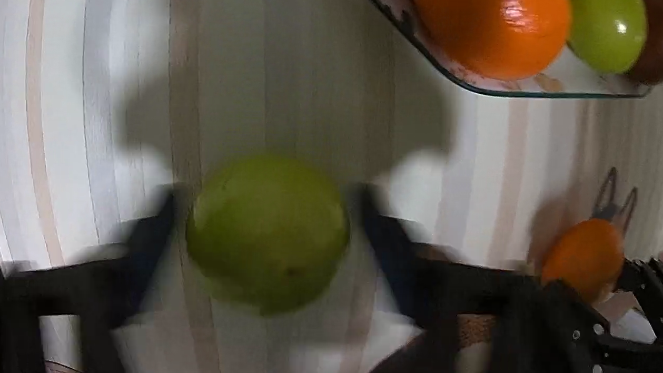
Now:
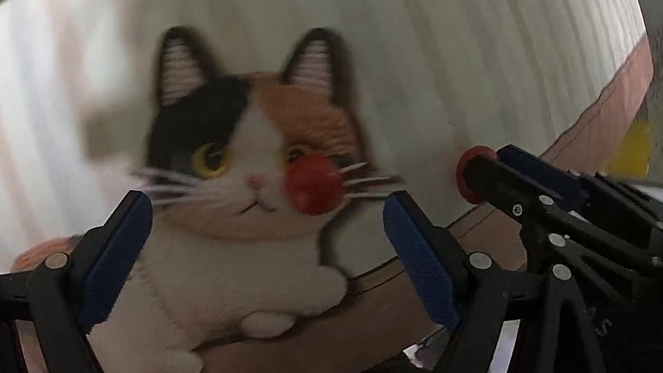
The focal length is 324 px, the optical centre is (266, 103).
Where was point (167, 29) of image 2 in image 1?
[610, 169]
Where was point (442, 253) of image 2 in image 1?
on the gripper
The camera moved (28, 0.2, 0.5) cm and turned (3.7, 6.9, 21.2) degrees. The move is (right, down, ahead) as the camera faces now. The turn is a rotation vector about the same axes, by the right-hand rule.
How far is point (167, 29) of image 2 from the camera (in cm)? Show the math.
Match in image 1: (610, 169)
Lens distortion: too large to triangulate
Estimated depth ~ 14.7 cm
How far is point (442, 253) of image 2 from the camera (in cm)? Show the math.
Match in image 1: it moves with the camera, so can't triangulate
Estimated depth ~ 7.2 cm
